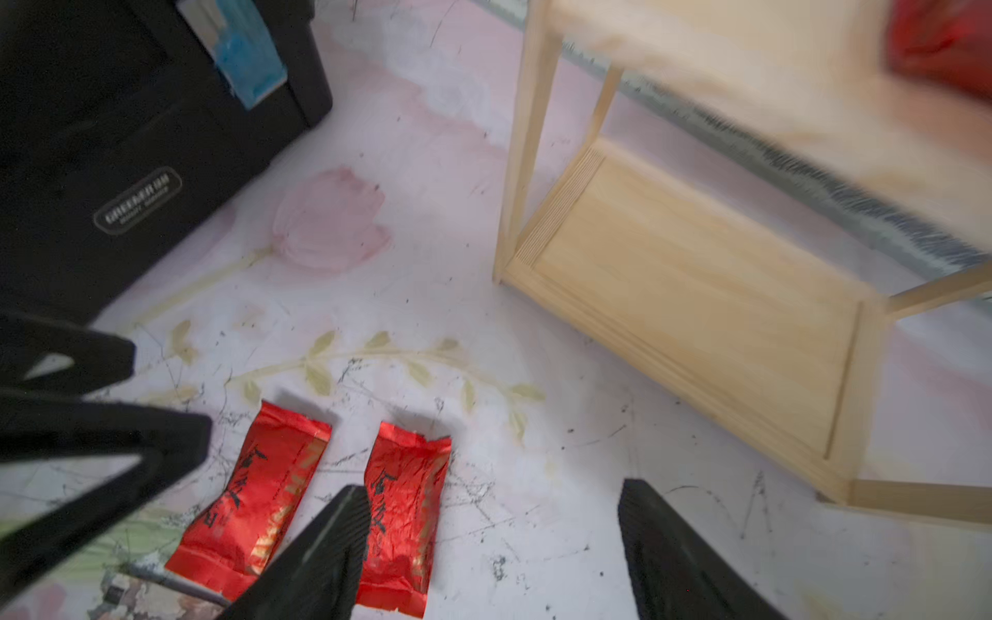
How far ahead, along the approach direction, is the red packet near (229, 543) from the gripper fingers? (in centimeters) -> 6.9 cm.
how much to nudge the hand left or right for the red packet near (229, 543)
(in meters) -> Left: 0.167 m.
